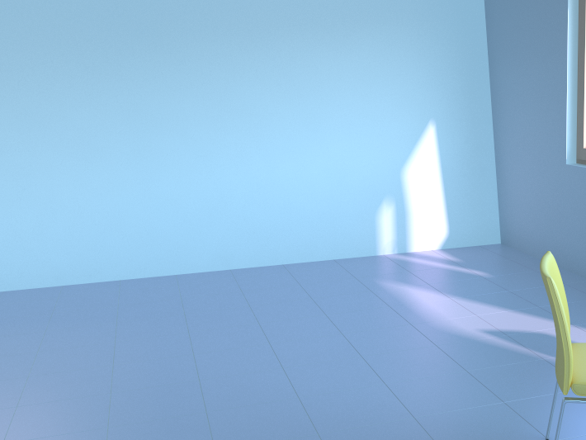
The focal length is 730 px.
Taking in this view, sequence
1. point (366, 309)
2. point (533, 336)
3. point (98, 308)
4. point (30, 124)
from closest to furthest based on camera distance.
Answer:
point (533, 336) < point (366, 309) < point (98, 308) < point (30, 124)

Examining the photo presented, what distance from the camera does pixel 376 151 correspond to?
5479 millimetres

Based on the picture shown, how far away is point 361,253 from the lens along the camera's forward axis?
218 inches

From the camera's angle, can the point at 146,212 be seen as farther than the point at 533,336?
Yes

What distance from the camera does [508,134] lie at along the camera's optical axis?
5.42 meters

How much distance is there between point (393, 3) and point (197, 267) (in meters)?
2.44

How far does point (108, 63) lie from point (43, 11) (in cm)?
53

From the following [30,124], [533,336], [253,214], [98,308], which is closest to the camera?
[533,336]

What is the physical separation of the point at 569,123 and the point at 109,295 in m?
3.22

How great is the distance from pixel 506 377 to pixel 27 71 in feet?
12.0

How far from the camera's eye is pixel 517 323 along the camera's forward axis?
3.84 metres

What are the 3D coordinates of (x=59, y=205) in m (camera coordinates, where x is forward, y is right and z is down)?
(5.15, -1.61, -0.10)

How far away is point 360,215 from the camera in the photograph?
18.0ft

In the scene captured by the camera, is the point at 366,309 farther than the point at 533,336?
Yes

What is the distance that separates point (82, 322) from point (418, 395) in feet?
7.21

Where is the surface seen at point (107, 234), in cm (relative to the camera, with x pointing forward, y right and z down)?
(524, -130, 10)

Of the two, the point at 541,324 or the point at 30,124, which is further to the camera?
the point at 30,124

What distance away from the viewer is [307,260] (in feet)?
18.0

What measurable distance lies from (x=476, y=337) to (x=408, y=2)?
289 centimetres

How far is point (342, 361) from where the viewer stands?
137 inches

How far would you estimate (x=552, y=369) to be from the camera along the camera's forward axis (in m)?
3.20

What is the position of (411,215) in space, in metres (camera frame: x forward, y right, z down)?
(5.55, 0.91, -0.04)

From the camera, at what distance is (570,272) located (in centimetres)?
476
